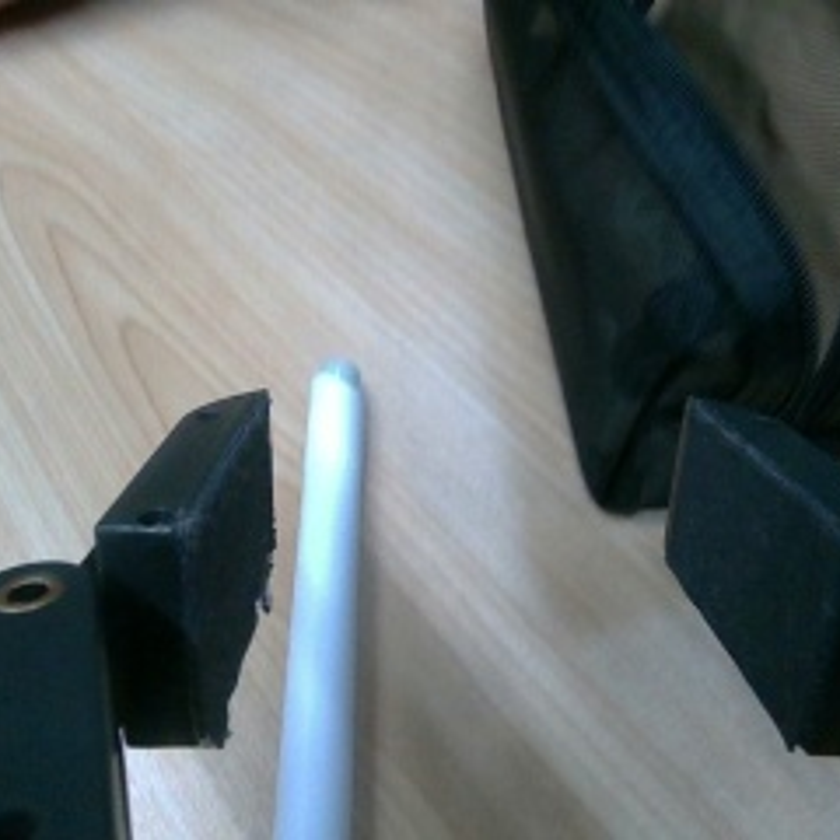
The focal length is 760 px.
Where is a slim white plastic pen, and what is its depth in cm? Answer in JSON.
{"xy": [313, 803], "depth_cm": 12.4}
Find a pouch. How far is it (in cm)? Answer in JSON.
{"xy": [771, 271], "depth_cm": 11.4}
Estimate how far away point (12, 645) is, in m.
0.061
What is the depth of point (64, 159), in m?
0.243
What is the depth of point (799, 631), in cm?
7.5
